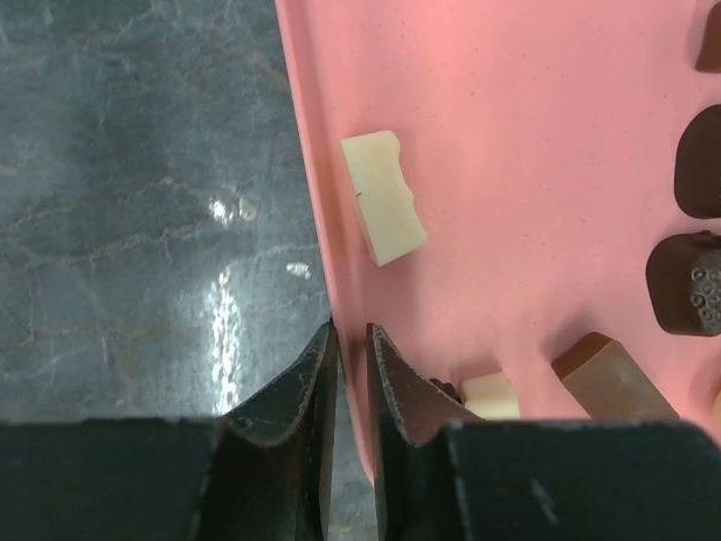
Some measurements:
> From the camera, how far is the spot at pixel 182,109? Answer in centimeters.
It's about 14 centimeters away.
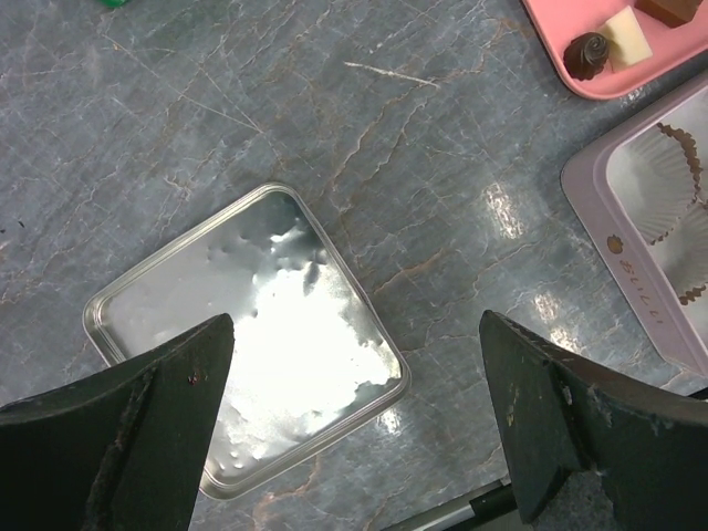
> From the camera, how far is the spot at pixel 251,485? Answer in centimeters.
It's about 34 centimeters away.
